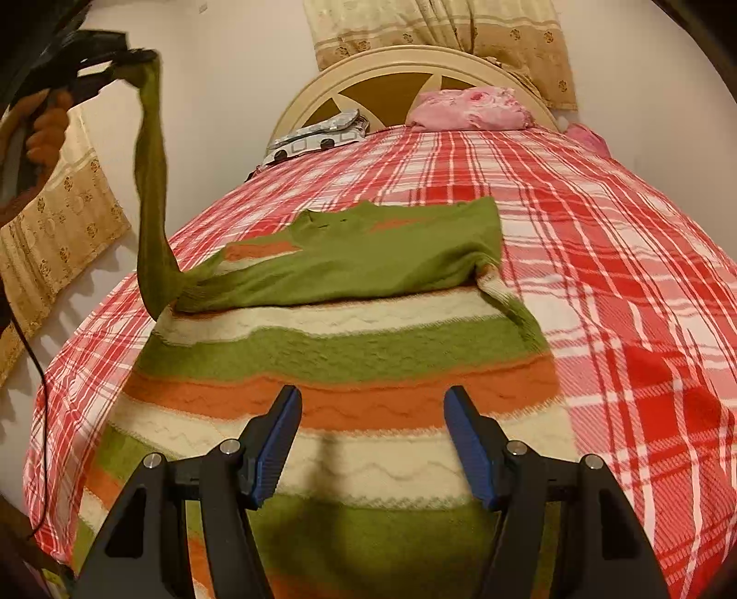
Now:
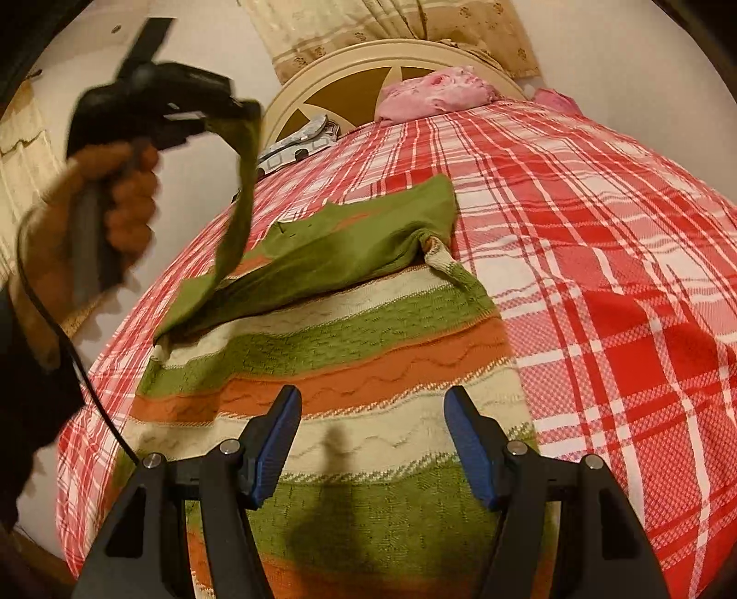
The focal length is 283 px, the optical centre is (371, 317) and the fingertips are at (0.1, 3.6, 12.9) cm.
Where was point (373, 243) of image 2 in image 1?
[424, 256]
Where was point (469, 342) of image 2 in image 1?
[526, 377]
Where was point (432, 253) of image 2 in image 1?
[488, 279]
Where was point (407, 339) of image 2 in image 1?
[465, 365]
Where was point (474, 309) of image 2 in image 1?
[530, 345]
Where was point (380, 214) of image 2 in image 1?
[424, 225]
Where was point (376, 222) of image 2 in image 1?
[422, 233]
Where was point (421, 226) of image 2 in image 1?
[478, 248]
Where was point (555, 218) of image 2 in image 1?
[593, 264]
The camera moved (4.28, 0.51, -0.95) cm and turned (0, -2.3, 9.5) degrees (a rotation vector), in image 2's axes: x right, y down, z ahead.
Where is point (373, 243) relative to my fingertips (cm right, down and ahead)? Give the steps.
In image 1: (424, 256)
Lens distortion: small
Without the rotation = (424, 256) rotated by (0, 2.3, -9.5) degrees = (425, 247)
Parallax in x = 425 - 373 = 52 px
Pixels from centre = 425 - 371 = 54 px
Depth = (focal length * move right - pixels from centre * move ahead) / parallax = (283 * 4.28 - 54 * (-0.95)) / 52 = (1211.24 - (-51.3)) / 52 = 1262.54 / 52 = 24.3 cm
Right of the camera ~ 0.2 cm
Down from the camera ~ -6.5 cm
From the fingertips = (right, down, depth) - fingertips = (0.2, -6.5, 24.3) - (0.1, 3.6, 12.9) = (0.1, -10.1, 11.4) cm
Is that point where the fingertips would close? no
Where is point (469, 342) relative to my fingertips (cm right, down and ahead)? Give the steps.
In image 1: (526, 377)
Lens distortion: too large to triangulate
Depth ~ 14.2 cm
Right of the camera ~ 5.1 cm
Down from the camera ~ 1.3 cm
From the fingertips = (right, down, depth) - fingertips = (5.1, 1.3, 14.2) - (0.1, 3.6, 12.9) = (5.0, -2.3, 1.3) cm
Is that point where the fingertips would close? no
